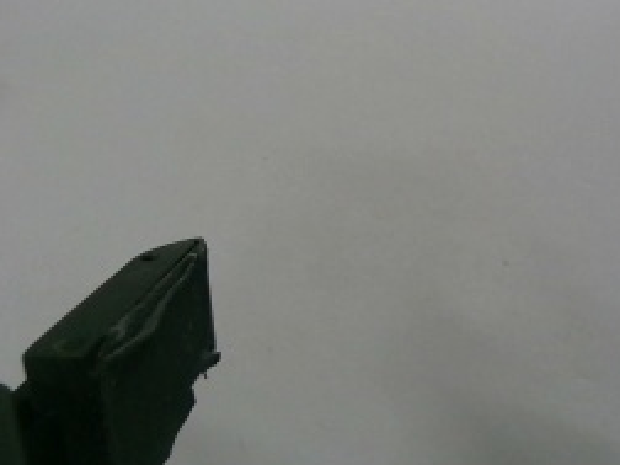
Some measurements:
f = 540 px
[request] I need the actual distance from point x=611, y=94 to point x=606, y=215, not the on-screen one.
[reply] I get 2.3 inches.
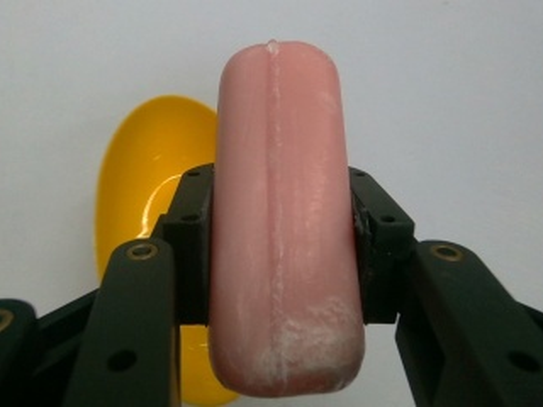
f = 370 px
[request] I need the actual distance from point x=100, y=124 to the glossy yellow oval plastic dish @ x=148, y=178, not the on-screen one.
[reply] I get 2.7 inches.
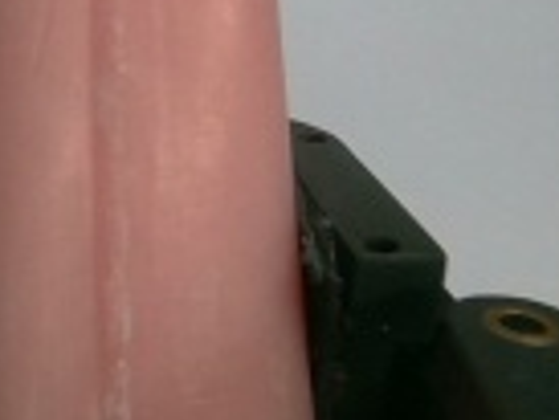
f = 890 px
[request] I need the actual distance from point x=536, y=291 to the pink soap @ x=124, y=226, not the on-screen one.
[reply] I get 8.3 inches.
